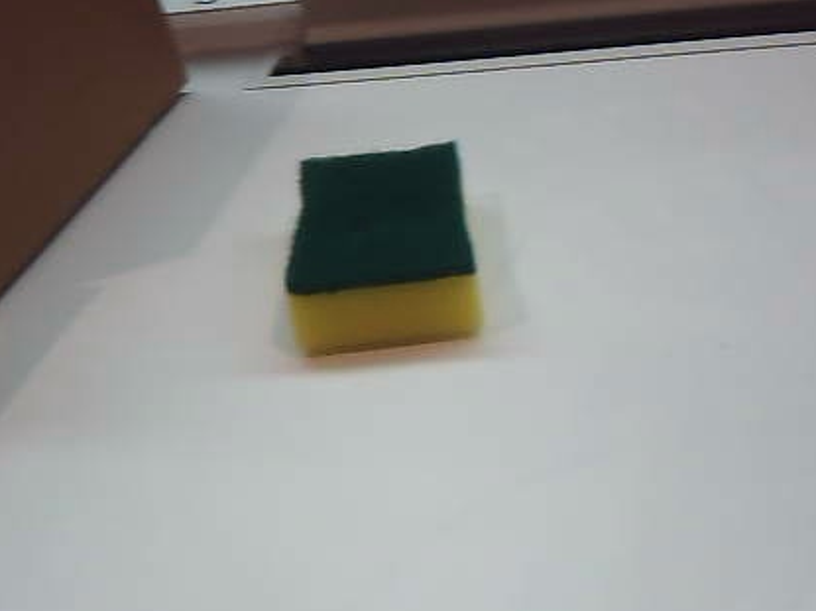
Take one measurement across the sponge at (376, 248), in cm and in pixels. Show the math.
Actual size ≈ 6.7 cm
Endpoints: (290, 259), (469, 238)
Apparent size = sqrt((469 - 290)^2 + (259 - 238)^2) = 180 px
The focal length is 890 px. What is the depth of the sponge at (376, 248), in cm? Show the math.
Depth = focal length * actual size / apparent size = 890 * 6.7 / 180 = 33.1 cm
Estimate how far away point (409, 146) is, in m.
0.46
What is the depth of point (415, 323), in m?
0.33
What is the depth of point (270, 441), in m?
0.30
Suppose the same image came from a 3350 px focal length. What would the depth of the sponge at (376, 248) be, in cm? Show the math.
Depth = focal length * actual size / apparent size = 3350 * 6.7 / 180 = 124.7 cm
